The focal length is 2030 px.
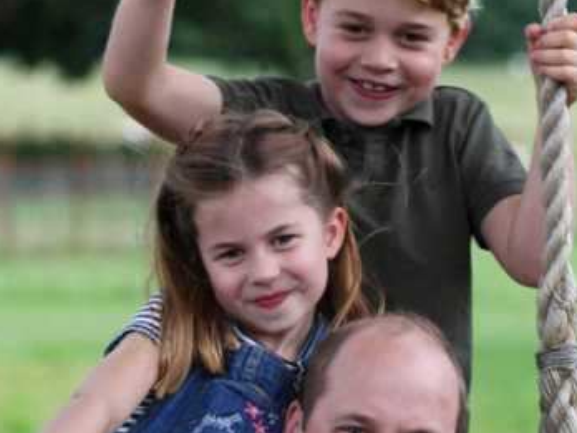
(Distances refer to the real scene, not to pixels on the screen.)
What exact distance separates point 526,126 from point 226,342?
35609 millimetres

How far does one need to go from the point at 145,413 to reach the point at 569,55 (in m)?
0.75

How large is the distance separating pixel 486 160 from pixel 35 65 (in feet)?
87.3

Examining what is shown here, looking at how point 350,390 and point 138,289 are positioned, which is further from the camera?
point 138,289

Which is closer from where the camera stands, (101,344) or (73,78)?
(101,344)

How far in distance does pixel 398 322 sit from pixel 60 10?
2543 cm

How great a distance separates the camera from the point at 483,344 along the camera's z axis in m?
16.3

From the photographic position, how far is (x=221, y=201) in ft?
9.07

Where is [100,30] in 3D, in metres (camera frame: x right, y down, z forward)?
(-2.58, -2.54, 27.79)

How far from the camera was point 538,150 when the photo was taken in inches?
109

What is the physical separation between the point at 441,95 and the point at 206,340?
2.07ft

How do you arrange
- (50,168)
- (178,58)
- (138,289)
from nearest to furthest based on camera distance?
(138,289) → (50,168) → (178,58)

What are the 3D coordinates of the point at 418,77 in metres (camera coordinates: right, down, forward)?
(0.19, -0.21, 2.99)

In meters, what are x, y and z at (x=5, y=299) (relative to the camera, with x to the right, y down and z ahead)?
(-2.66, 0.78, 19.16)

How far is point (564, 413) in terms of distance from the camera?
2694mm

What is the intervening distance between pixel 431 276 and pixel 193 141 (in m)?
0.46

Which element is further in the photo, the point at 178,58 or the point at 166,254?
the point at 178,58

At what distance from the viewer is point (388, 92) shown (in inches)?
119

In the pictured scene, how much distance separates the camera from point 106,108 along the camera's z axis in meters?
40.6

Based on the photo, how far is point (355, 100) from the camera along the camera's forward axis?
303cm

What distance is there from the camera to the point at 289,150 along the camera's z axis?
2.80 meters

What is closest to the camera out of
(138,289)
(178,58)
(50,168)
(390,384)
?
(390,384)

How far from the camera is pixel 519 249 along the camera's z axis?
2957 mm
